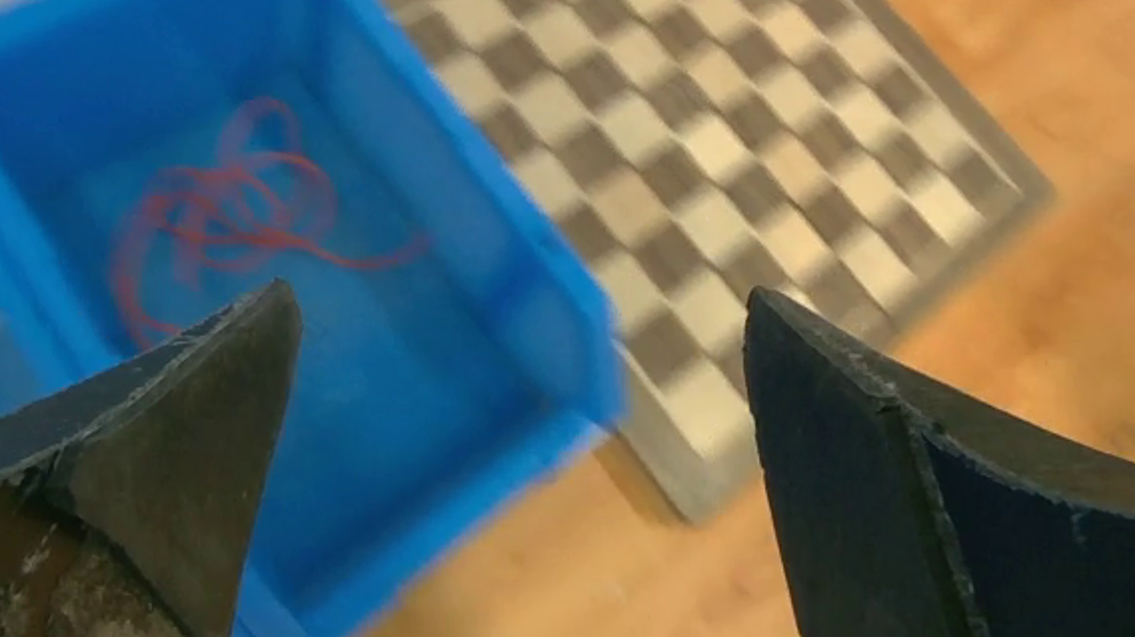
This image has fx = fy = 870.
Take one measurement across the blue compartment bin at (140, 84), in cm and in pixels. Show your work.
Physical size ≈ 14.3 cm
Edge pixels: (98, 369), (474, 130)
Apparent size = √((474 − 98)² + (369 − 130)²) = 446 px
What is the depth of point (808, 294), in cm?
41.2
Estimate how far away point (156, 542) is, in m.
0.092
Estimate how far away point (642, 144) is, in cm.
42.5
